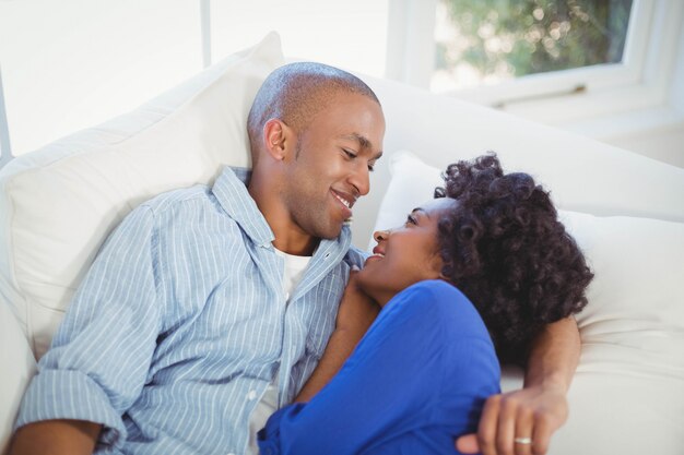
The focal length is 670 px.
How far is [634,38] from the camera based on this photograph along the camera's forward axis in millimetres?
2627

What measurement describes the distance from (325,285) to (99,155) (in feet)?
1.50

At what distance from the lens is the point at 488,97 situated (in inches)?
94.5

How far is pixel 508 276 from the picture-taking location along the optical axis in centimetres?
107

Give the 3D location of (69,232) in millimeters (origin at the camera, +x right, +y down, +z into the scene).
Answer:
(-434, 9, 1071)

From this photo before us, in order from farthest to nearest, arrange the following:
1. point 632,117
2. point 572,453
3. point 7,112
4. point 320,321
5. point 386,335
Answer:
point 632,117
point 7,112
point 320,321
point 572,453
point 386,335

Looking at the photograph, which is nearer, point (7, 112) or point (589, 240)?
point (589, 240)

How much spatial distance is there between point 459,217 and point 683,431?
0.47m

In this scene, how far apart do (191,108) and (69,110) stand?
1.71ft

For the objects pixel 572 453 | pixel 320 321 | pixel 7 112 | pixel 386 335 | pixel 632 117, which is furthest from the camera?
pixel 632 117

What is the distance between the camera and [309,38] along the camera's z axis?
6.44 ft

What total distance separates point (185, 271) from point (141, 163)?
236mm

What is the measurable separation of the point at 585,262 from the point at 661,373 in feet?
0.69

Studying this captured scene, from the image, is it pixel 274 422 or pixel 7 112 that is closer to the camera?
pixel 274 422

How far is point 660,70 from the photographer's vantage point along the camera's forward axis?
2.63 metres

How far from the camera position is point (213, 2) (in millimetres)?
1762

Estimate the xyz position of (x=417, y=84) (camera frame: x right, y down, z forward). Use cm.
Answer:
(25, -47, 220)

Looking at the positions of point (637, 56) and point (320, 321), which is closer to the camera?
point (320, 321)

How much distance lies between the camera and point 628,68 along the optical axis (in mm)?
2658

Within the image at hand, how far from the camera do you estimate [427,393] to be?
2.76 ft

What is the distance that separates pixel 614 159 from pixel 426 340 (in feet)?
2.72

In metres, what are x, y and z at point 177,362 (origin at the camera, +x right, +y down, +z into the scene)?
(-0.26, 0.22, 1.08)

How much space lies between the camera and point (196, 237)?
111cm
